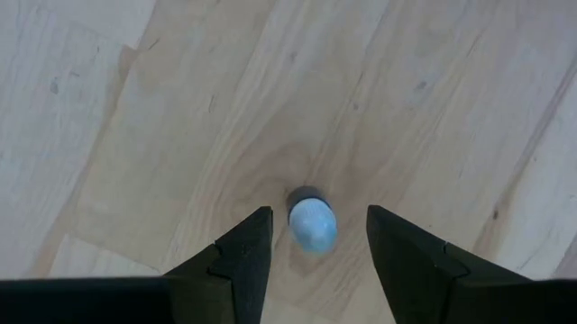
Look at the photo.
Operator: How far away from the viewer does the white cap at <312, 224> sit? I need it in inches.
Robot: 4.4 inches
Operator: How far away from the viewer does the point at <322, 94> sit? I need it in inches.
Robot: 5.3 inches
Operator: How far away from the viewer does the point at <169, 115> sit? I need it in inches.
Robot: 5.2 inches
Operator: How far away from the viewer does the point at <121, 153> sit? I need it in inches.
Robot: 5.2 inches
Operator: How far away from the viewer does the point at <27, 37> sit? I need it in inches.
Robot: 4.9 inches
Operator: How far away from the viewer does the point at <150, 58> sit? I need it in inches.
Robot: 5.0 inches
